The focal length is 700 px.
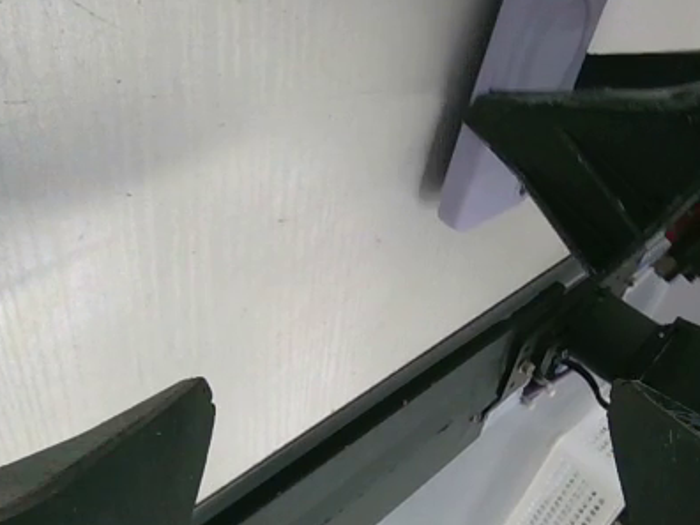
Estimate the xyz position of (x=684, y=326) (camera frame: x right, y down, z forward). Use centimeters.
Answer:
(24.6, 4.7, 49.6)

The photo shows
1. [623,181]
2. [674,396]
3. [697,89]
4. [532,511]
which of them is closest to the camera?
[697,89]

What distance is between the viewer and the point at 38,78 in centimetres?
15.2

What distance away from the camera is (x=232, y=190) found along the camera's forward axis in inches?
8.27

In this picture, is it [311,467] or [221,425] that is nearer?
[221,425]

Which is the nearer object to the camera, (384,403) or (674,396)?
(384,403)

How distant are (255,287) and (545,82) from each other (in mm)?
138

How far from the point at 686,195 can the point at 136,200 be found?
0.161 m

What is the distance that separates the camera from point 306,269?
26.0 cm

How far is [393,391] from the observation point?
39.7 cm

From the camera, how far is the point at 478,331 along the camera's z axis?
0.437 m

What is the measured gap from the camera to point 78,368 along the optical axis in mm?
204

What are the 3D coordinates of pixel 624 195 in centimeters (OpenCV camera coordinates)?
(9.2, -2.2, 23.1)

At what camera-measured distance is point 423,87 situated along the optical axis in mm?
250

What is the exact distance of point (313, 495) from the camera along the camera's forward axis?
0.374 meters

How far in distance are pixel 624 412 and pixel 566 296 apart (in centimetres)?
39.1

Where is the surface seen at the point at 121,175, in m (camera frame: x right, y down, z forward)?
(-0.056, -0.021, 0.179)

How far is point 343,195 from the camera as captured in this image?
0.823 ft

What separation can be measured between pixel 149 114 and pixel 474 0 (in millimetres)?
125

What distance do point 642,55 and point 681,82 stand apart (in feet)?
0.079

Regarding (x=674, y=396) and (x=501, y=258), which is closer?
(x=501, y=258)

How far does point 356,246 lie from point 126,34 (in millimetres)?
132

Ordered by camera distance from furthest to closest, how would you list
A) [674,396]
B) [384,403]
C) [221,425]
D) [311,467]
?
1. [674,396]
2. [384,403]
3. [311,467]
4. [221,425]
